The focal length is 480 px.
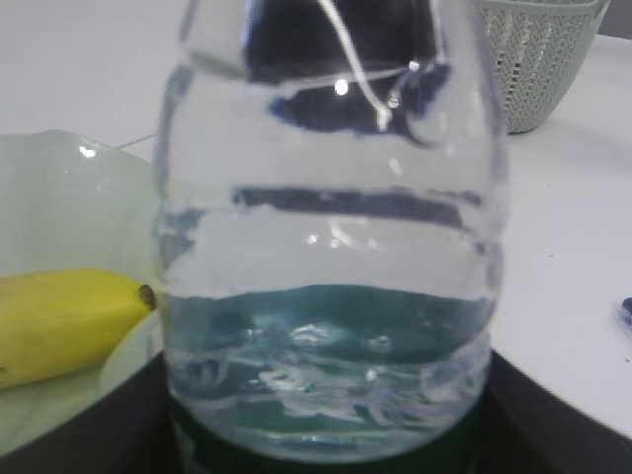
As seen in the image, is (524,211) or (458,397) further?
(524,211)

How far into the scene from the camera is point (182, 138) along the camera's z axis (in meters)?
0.351

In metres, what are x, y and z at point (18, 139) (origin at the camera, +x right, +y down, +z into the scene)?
(-0.140, -0.038, 0.230)

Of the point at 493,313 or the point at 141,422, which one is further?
the point at 493,313

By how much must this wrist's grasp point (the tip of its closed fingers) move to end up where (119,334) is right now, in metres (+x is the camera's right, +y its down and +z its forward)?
(-0.068, 0.006, 0.043)

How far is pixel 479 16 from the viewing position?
324 mm

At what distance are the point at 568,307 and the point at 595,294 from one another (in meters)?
0.019

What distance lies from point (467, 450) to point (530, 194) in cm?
24.0

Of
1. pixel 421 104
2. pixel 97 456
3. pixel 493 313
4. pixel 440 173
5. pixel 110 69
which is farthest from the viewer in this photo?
pixel 110 69

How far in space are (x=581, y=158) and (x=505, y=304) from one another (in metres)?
0.174

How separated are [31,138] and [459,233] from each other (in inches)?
8.68

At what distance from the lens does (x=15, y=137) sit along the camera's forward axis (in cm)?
23.2

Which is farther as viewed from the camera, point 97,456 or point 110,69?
point 110,69

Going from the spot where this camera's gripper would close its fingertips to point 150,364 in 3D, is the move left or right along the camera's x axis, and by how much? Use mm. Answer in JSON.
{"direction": "left", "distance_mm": 34}

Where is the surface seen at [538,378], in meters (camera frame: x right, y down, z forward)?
(0.085, 0.061, 0.189)

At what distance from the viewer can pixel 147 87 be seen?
44.1cm

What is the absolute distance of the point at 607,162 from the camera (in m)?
0.336

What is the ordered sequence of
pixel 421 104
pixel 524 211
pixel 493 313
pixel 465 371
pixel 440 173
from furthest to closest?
1. pixel 421 104
2. pixel 440 173
3. pixel 524 211
4. pixel 493 313
5. pixel 465 371

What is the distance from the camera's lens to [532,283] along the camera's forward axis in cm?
23.4

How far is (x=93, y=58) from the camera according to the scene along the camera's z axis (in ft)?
1.650

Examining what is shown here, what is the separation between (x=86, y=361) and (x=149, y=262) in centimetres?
4.3

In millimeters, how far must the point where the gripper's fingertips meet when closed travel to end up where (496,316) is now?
123

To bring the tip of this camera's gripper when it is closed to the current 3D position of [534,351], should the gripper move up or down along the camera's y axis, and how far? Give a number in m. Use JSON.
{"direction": "down", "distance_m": 0.022}

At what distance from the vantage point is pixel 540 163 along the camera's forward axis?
334 mm

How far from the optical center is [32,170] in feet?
0.739

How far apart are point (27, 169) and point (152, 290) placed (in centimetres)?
10.5

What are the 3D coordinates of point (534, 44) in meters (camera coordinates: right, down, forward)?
(0.141, -0.114, 0.317)
